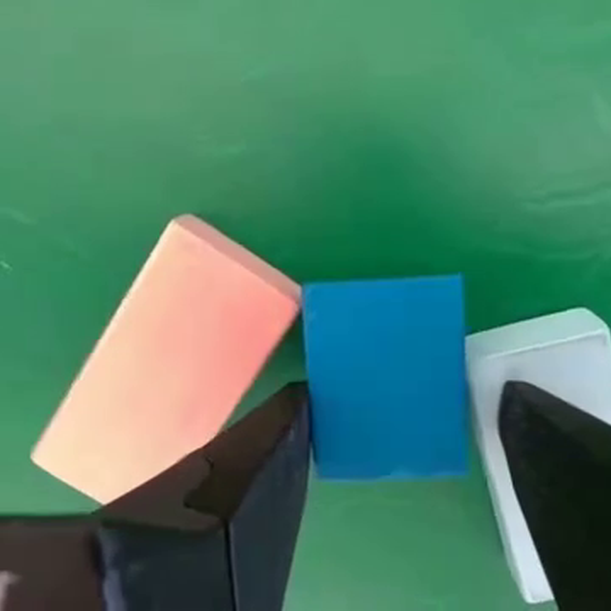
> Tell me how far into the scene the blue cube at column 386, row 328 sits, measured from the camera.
The camera is 3.7 inches from the blue cube at column 386, row 328.
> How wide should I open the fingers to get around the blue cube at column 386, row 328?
Somewhere near 1.1 inches.
